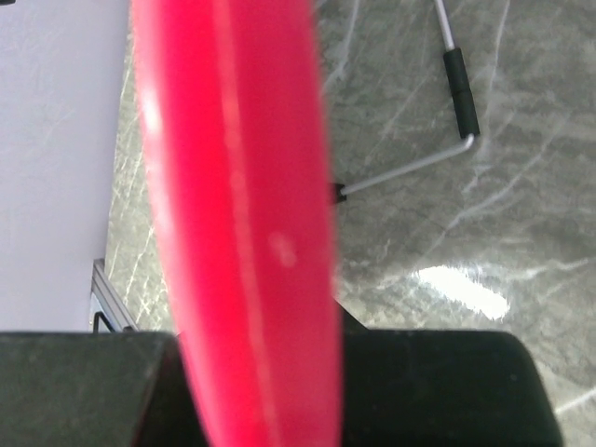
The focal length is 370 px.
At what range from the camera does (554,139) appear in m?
0.184

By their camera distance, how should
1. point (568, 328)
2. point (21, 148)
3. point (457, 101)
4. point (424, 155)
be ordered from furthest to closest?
point (21, 148) > point (424, 155) > point (457, 101) > point (568, 328)

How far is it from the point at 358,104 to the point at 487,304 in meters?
0.160

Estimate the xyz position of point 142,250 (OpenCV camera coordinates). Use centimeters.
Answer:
(-25.4, 4.6, 57.0)

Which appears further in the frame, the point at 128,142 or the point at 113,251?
the point at 113,251

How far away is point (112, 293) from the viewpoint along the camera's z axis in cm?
68.3

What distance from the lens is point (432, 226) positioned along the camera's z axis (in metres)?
0.232

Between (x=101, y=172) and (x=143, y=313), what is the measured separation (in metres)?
0.278

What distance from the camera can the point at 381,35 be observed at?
252mm

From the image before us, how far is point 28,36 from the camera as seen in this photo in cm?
52.9

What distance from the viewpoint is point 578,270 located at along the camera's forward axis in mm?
179

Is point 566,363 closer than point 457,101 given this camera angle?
Yes

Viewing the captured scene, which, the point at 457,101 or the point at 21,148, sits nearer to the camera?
the point at 457,101

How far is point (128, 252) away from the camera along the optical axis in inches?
24.21

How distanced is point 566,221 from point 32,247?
780 millimetres

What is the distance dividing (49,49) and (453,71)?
0.608 metres

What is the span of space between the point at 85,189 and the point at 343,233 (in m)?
0.579

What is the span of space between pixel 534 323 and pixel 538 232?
0.049m

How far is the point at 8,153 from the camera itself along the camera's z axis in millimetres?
569

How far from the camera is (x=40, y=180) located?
61.1cm

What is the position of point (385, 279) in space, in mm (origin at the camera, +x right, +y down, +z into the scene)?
(56, 41, 259)

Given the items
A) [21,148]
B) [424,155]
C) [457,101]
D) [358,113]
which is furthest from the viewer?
[21,148]

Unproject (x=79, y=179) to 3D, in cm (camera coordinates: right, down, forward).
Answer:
(-40.5, -7.6, 65.0)
